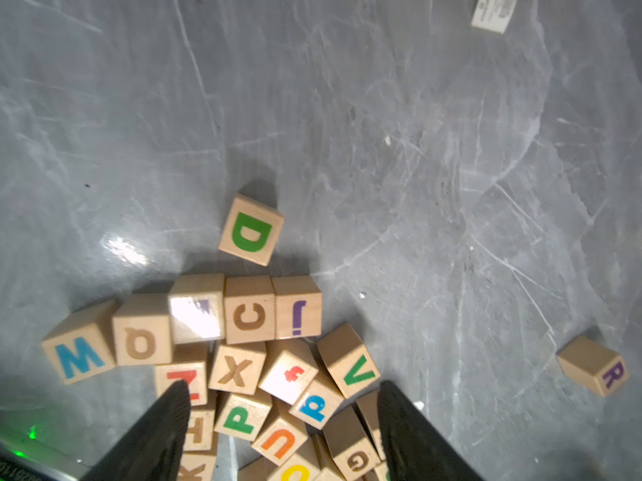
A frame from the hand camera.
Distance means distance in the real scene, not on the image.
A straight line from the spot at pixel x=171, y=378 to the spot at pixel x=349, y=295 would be 5.0 inches long.
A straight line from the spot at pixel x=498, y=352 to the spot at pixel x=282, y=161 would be 9.7 inches long.
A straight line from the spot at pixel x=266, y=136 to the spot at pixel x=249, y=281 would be 3.4 inches long.
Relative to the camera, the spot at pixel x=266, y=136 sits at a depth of 6.4 inches.
